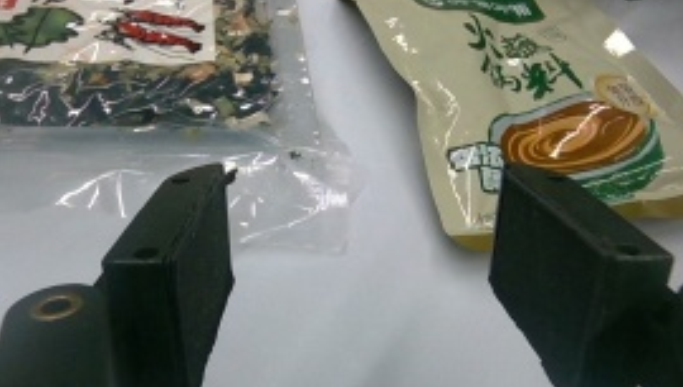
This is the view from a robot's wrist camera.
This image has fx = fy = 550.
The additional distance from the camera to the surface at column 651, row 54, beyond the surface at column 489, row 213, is nine centimetres.
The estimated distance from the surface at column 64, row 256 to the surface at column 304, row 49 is thirteen centimetres.
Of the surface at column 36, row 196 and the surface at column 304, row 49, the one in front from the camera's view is the surface at column 36, row 196.
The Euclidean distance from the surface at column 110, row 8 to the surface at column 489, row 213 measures eighteen centimetres.
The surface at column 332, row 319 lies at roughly seventeen centimetres from the camera.
